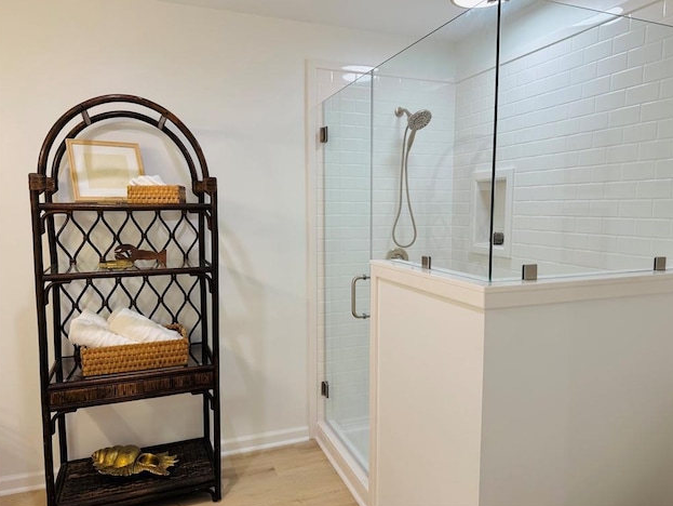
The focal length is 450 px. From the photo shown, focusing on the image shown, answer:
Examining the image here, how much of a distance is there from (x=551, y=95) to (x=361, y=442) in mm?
1764

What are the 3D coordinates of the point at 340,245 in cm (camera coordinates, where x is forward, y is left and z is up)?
(247, -2, 4)

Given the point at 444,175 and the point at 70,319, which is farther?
the point at 70,319

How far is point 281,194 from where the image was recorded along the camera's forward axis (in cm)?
245

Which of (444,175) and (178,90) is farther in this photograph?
(178,90)

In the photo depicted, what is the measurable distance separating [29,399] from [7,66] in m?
1.50

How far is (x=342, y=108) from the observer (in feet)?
7.81

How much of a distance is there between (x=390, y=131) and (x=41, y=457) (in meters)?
2.25

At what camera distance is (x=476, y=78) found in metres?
1.66

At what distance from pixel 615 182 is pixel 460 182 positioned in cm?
57

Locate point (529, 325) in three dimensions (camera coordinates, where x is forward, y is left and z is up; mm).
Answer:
(1233, -528, -199)

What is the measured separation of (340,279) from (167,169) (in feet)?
3.46

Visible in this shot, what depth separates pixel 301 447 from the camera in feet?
8.43

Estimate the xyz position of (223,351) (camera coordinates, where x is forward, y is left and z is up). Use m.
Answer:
(2.42, 0.61, -0.53)

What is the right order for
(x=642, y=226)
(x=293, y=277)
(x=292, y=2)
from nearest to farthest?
(x=642, y=226) < (x=292, y=2) < (x=293, y=277)

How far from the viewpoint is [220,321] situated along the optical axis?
2.41 metres

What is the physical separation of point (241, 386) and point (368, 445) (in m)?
0.83

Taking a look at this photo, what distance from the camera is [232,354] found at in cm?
244

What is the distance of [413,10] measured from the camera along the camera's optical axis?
2.21 meters

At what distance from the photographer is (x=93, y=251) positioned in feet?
7.11

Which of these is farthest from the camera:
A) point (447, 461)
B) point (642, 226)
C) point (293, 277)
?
point (293, 277)

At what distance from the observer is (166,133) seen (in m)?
2.17

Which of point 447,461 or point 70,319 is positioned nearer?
point 447,461
